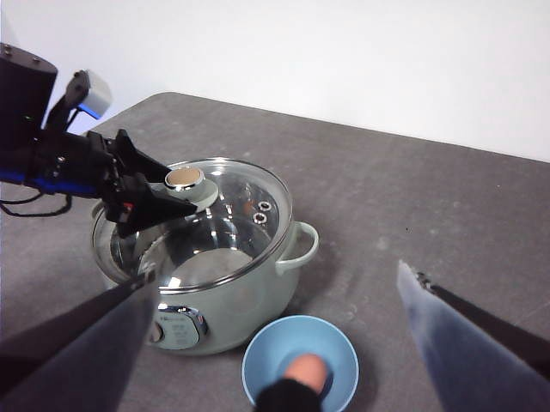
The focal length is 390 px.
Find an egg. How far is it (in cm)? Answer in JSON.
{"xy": [305, 370], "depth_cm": 40.8}
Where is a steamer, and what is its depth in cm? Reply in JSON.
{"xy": [259, 293], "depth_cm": 42.1}
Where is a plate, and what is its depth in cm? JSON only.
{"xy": [259, 352], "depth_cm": 42.5}
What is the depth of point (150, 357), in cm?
47.5
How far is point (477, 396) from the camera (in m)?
0.092
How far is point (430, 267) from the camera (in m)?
0.554
